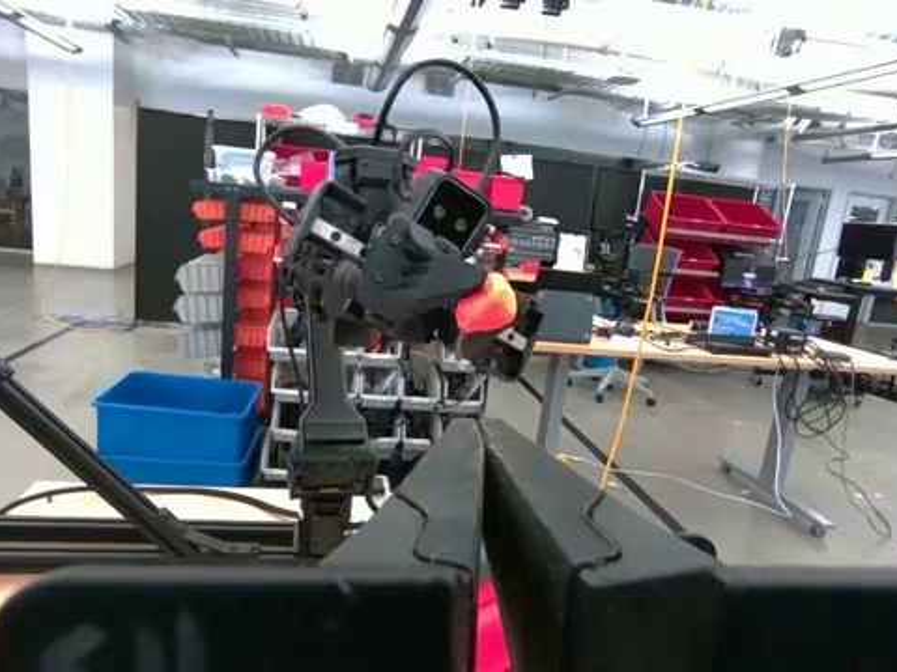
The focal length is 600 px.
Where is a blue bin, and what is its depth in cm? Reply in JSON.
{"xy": [174, 417], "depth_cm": 212.1}
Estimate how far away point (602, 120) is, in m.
5.290
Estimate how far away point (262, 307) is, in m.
2.544
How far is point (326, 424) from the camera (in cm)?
62.0
